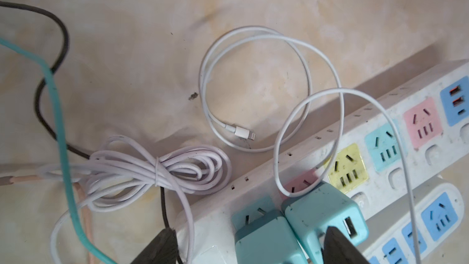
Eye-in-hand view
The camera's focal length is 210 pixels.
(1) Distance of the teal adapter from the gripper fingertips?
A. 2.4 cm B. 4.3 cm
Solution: B
